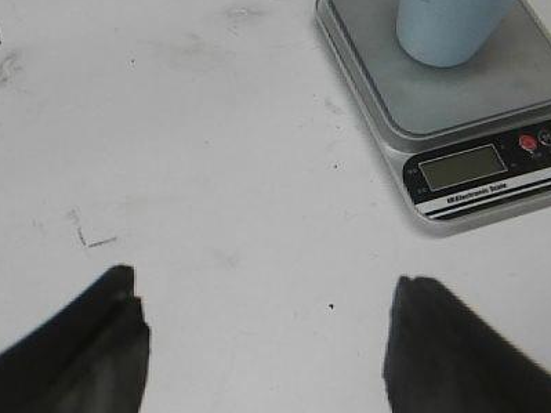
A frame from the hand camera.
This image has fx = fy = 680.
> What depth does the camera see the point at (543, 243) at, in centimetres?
Roughly 43.2 centimetres.
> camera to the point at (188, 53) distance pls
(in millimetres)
It's roughly 484 millimetres from the lens.
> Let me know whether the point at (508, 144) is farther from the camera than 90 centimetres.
No
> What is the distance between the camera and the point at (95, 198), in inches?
Its depth is about 16.8 inches.
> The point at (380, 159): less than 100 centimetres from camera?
Yes
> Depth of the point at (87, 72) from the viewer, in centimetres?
Depth: 47.1 centimetres.
